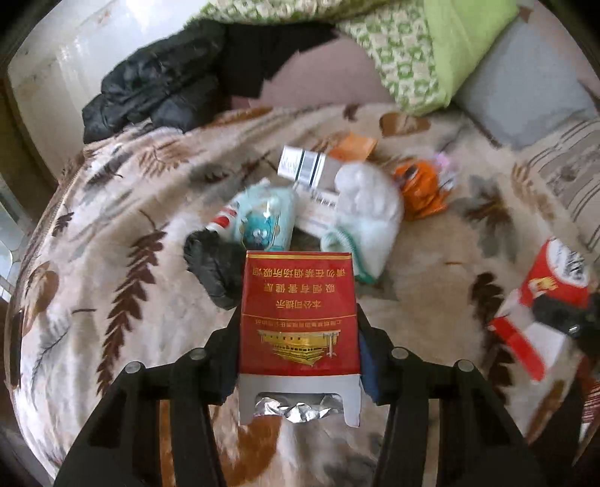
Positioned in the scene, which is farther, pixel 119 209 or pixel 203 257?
pixel 119 209

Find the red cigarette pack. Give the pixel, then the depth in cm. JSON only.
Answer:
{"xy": [299, 318], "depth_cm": 9.8}

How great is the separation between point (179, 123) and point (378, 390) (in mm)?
524

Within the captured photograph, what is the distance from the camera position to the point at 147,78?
1.070 ft

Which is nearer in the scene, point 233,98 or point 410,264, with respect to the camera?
point 410,264

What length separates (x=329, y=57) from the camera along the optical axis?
0.403 meters

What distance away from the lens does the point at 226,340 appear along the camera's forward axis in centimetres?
8.6

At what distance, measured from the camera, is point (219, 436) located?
122mm

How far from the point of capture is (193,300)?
194 millimetres

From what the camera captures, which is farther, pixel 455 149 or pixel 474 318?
pixel 455 149

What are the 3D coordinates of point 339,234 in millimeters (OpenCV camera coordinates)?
(33, -13, 188)

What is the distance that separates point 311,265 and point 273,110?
1.554 feet

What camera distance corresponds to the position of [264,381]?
0.084 meters

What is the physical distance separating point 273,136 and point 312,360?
1.214ft

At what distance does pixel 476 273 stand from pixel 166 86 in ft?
2.008

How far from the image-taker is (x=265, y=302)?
10.1cm

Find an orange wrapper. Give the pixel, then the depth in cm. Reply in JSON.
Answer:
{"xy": [421, 189], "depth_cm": 21.1}

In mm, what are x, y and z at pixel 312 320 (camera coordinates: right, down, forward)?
(6, 31, 98)

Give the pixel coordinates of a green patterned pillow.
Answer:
(428, 50)

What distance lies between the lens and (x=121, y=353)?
6.14 inches

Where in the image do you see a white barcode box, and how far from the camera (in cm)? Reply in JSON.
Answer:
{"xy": [302, 166], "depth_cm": 23.6}

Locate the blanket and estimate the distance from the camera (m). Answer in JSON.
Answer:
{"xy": [112, 244], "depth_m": 0.209}

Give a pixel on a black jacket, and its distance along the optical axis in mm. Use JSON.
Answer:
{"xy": [149, 93], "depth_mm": 338}
